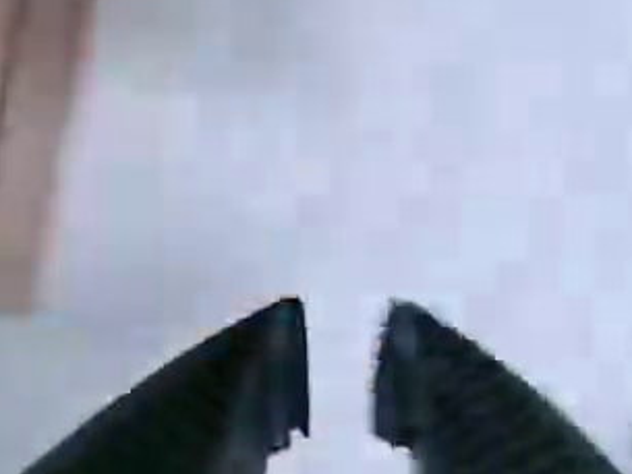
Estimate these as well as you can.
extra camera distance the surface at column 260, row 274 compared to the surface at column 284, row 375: 48 mm
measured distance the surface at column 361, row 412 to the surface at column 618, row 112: 75 mm
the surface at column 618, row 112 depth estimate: 152 mm
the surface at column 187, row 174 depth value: 162 mm
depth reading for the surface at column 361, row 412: 183 mm
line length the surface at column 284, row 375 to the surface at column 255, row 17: 60 mm
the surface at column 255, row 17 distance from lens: 149 mm
